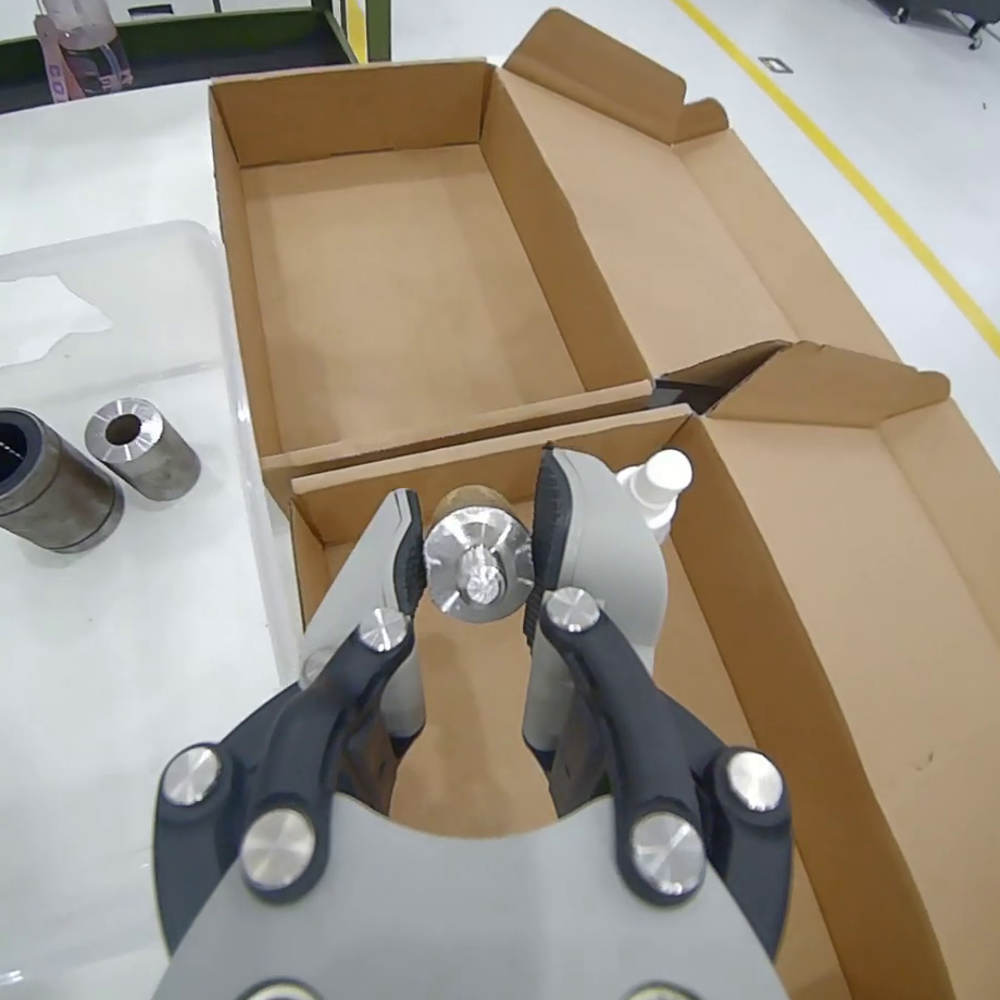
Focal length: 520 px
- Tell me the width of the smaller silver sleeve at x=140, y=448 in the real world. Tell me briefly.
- 0.036m wide.
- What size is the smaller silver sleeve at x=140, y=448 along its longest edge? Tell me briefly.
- Maybe 0.061m.
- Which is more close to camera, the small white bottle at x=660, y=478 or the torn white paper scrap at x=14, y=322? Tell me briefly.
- The small white bottle is the nearer one.
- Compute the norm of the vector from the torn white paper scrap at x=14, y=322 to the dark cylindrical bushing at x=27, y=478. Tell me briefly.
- They're about 0.104m apart.
